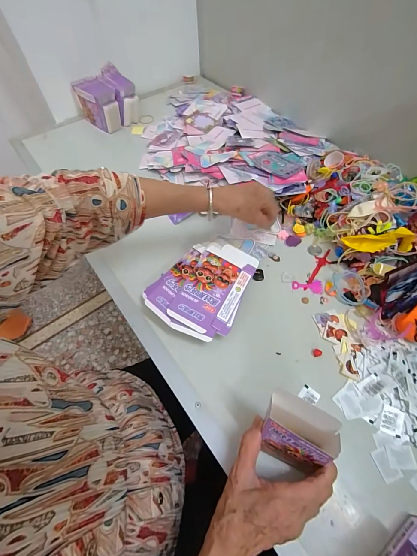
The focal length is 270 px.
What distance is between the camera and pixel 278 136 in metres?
0.643

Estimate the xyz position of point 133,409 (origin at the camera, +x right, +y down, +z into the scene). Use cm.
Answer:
(-10.7, 18.7, 38.5)

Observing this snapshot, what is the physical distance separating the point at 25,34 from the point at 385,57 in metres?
0.867

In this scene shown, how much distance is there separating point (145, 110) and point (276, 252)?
0.621m

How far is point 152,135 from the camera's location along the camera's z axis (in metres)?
0.725

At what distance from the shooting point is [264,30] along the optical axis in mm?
406

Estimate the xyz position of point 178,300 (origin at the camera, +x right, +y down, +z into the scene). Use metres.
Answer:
(-0.044, 0.033, 0.397)

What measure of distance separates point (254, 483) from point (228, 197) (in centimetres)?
34.0

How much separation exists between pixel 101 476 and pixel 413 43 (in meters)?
0.748

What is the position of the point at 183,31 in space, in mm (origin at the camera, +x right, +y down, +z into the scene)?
(-59, -599, 645)

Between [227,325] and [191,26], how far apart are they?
721 mm

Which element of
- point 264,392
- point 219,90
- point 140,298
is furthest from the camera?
point 219,90

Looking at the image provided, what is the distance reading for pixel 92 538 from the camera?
233mm

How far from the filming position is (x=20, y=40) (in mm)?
707

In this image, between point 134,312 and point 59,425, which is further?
point 134,312

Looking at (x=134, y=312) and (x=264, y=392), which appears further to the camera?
(x=134, y=312)

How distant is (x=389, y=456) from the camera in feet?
1.043

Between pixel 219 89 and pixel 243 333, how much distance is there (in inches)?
31.15

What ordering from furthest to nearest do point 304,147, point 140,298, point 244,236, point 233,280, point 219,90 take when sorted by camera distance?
point 219,90, point 304,147, point 244,236, point 140,298, point 233,280

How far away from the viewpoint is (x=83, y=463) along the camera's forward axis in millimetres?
244

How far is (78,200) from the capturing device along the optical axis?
308mm

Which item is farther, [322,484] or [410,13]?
[410,13]

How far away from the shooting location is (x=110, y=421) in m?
0.296
